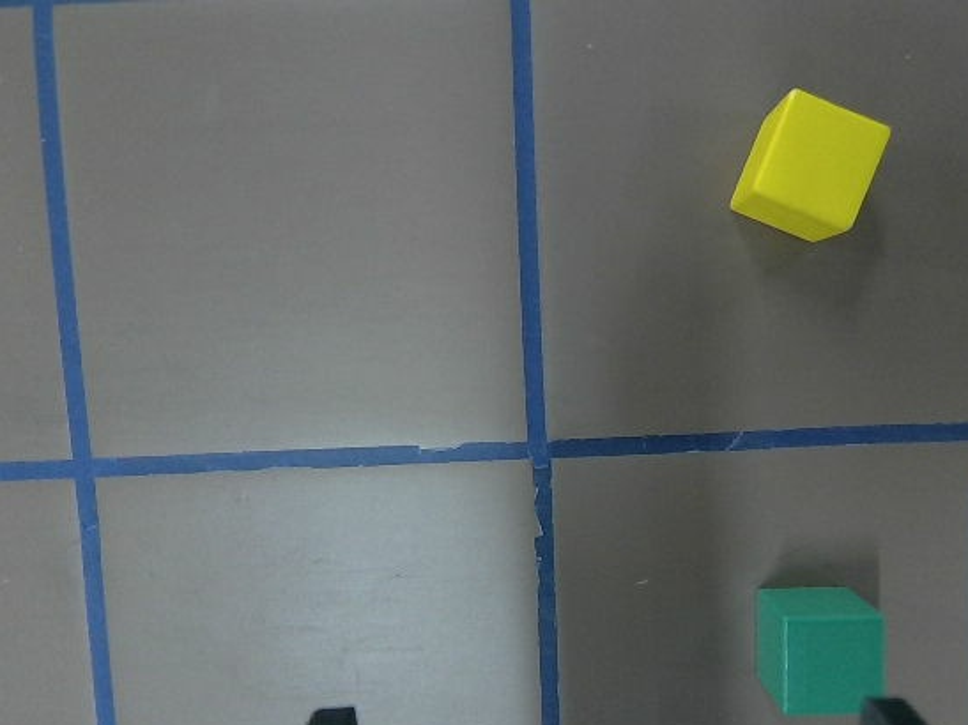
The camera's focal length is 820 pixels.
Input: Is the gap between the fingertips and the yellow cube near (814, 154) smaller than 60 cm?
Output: Yes
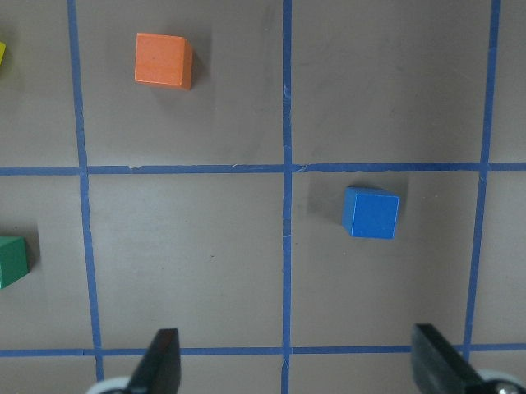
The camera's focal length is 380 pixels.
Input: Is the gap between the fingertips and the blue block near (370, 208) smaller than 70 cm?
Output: Yes
